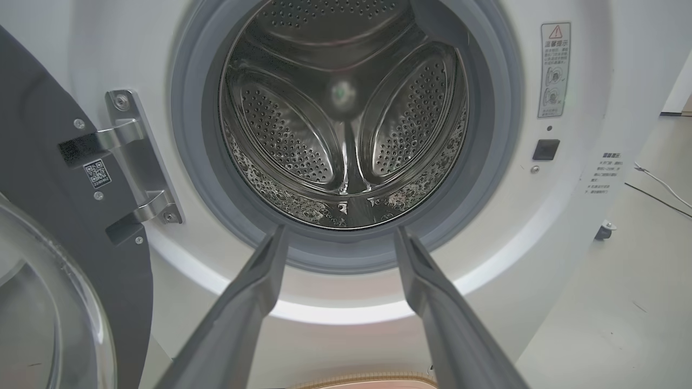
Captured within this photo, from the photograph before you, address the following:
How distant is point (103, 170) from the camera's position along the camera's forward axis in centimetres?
20.1

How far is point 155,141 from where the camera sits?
9.56 inches

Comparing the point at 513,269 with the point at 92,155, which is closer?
the point at 92,155

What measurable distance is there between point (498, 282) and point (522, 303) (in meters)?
0.061

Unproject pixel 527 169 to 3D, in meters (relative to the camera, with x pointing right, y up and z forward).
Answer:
(0.184, 0.041, 0.264)

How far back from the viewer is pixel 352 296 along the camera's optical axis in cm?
35.2

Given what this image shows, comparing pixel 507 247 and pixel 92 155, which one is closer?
pixel 92 155

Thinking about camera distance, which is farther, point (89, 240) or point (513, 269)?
point (513, 269)

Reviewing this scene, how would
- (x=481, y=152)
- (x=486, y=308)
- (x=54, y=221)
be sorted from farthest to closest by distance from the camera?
(x=486, y=308) > (x=481, y=152) > (x=54, y=221)

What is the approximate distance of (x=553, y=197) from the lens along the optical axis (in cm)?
26.7

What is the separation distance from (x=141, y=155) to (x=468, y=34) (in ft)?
1.027

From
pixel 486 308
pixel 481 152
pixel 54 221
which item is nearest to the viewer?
pixel 54 221

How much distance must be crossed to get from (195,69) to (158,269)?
0.241 metres

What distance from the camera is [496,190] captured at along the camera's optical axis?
0.279 metres

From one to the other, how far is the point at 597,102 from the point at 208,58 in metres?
0.334

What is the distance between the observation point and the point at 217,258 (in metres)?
0.317

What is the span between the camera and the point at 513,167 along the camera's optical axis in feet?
0.867

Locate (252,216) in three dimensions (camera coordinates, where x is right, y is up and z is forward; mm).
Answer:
(-108, -8, 301)

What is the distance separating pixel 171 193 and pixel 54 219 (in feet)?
0.315

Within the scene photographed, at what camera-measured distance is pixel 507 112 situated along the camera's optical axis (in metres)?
0.231

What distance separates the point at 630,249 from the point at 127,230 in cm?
125.8

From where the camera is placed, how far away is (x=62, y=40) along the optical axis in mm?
179

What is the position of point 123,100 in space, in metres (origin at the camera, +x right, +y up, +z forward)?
(-0.192, 0.095, 0.217)
